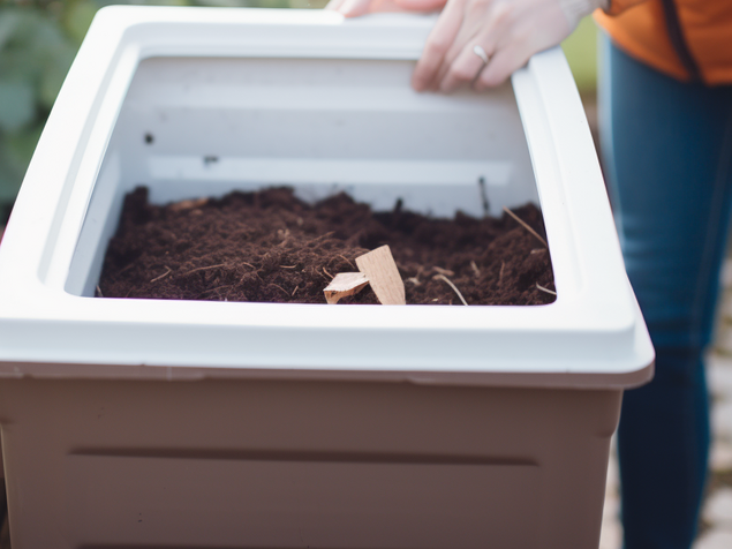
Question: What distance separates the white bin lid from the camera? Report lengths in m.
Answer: 0.772 m

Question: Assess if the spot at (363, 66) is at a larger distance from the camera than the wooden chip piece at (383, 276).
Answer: yes

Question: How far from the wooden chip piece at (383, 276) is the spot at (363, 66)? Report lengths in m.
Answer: 0.236 m

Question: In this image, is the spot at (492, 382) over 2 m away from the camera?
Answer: no

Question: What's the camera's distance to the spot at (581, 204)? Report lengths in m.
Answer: 0.850 m

